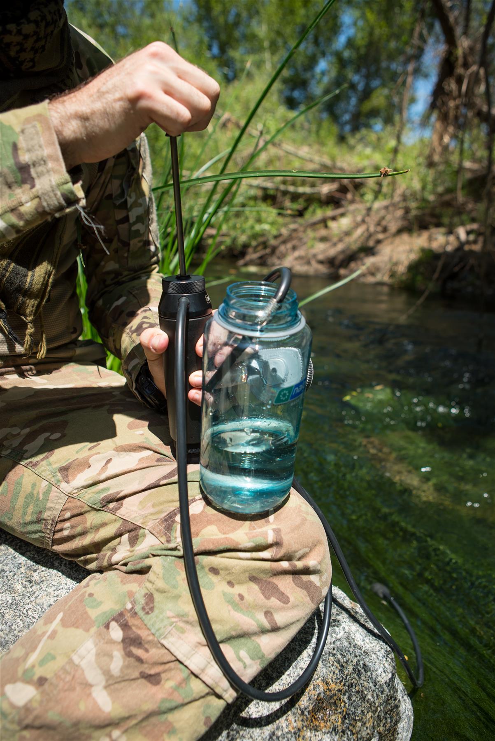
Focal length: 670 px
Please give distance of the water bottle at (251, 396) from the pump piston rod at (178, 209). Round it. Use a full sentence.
The distance of the water bottle at (251, 396) from the pump piston rod at (178, 209) is about 18 cm.
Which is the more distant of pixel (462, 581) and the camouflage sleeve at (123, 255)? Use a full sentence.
Comparing pixel (462, 581) with the camouflage sleeve at (123, 255), the object at greater depth is pixel (462, 581).
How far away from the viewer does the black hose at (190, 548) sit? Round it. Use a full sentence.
Measured from the camera, the black hose at (190, 548) is 54 cm away.
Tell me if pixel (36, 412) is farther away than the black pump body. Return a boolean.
true
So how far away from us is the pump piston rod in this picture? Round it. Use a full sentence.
Along the camera's viewing axis, the pump piston rod is 59 cm out.
